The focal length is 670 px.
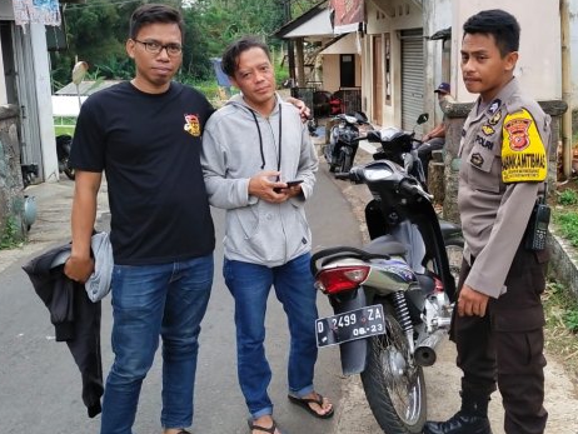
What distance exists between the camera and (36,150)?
11.1m

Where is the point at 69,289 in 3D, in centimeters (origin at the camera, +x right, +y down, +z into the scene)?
(-87, 29, 278)

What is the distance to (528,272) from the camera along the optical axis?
97.2 inches

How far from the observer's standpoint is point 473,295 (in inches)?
96.9

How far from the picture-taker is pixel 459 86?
5.89m

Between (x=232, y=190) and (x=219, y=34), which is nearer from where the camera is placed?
(x=232, y=190)

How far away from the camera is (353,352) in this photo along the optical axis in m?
2.88

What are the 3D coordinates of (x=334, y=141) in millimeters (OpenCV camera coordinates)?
(748, -1225, 10821)

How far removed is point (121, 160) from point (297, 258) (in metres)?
0.90

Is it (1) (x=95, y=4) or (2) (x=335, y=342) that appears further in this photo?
(1) (x=95, y=4)

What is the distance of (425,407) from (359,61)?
21604 millimetres

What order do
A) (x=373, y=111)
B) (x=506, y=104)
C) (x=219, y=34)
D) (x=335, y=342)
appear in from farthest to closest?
1. (x=219, y=34)
2. (x=373, y=111)
3. (x=335, y=342)
4. (x=506, y=104)

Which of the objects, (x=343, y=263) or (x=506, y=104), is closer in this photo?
(x=506, y=104)

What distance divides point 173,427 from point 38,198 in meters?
7.58

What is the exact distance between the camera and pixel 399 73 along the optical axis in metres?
15.6

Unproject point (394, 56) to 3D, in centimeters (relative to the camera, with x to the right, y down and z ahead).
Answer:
(255, -387, 1581)

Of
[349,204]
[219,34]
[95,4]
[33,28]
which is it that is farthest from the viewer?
[219,34]

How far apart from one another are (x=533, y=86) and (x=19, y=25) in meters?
7.89

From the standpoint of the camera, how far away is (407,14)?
47.0 ft

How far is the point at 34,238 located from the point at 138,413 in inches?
177

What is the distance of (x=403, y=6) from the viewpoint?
14.6 metres

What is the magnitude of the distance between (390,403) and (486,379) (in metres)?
0.43

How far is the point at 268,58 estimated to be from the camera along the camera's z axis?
2889 mm
